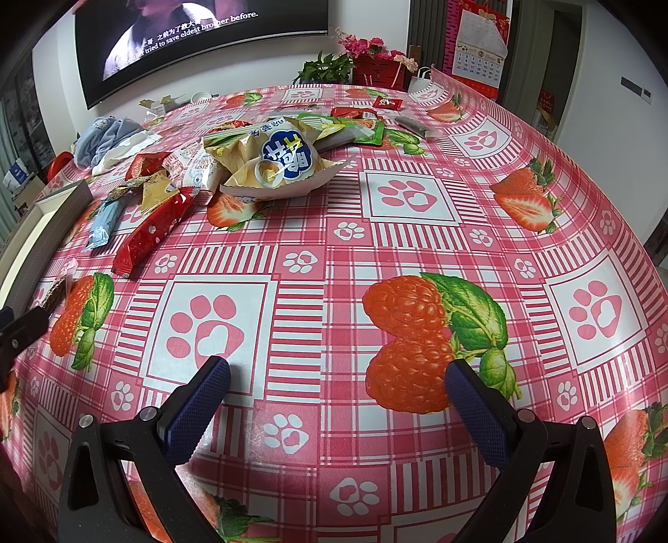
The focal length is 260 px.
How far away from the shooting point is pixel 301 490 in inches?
3.18

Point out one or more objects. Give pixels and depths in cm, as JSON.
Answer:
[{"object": "yellow bag", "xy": [276, 163], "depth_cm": 15.9}]

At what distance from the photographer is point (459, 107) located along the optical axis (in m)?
0.30

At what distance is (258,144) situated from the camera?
0.501 ft

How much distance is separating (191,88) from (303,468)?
6.353 feet

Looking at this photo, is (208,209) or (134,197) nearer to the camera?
(208,209)

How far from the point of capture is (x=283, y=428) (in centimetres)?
9.7

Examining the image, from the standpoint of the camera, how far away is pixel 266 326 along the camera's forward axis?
12.5cm

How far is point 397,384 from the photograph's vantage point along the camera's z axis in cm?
10.9

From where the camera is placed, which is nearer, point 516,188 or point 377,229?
point 377,229

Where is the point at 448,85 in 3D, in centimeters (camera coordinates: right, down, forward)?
(20.0, -35.8, 32.5)

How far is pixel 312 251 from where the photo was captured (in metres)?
0.15

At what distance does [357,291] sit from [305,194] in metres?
0.08

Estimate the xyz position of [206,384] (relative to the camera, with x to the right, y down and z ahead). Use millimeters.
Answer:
(-49, 37, 83)

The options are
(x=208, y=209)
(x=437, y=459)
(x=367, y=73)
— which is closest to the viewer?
(x=437, y=459)

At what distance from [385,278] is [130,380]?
15.8 centimetres

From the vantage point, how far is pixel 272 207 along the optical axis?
182 millimetres

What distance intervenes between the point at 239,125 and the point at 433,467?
0.36 m
